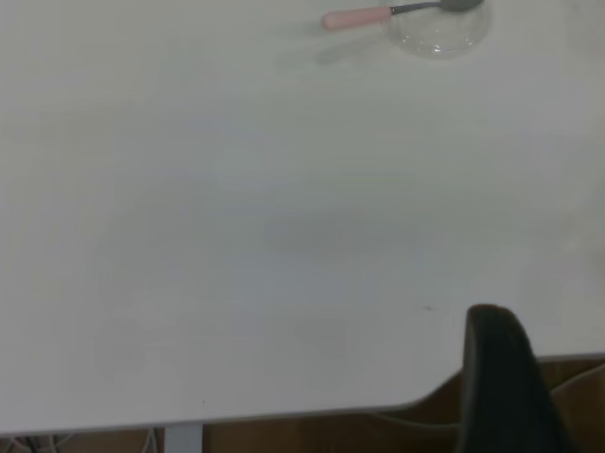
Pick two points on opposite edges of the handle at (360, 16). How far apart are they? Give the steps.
True size: about 5.7 cm
Edge pixels: (322, 22), (391, 13)
Size in pixels = sqrt((391 - 322)^2 + (22 - 13)^2) = 70 px
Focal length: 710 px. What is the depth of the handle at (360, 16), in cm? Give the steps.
Depth = focal length * true size / size in pixels = 710 * 5.7 / 70 = 57.8 cm
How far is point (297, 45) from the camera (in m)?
0.57
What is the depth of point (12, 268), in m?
0.48
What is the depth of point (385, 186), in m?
0.52
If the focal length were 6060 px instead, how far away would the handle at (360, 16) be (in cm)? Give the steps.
Depth = focal length * true size / size in pixels = 6060 * 5.7 / 70 = 493.5 cm
